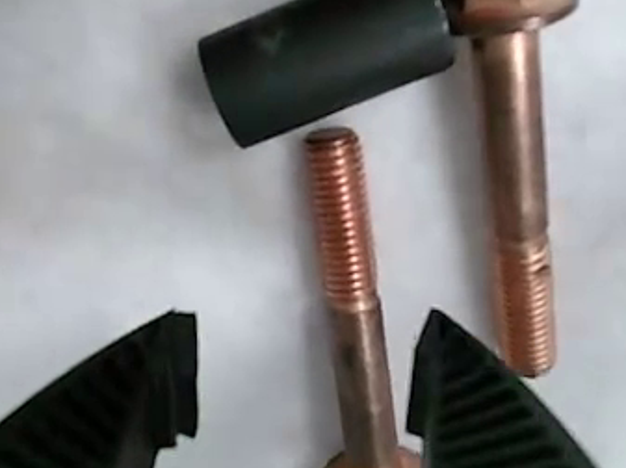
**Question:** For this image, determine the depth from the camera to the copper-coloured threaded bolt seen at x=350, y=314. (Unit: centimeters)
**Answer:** 15 cm

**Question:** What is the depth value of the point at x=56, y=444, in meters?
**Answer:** 0.10 m

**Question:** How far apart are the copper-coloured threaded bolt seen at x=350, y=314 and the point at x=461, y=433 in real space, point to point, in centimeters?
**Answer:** 5 cm

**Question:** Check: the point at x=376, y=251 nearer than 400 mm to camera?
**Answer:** yes

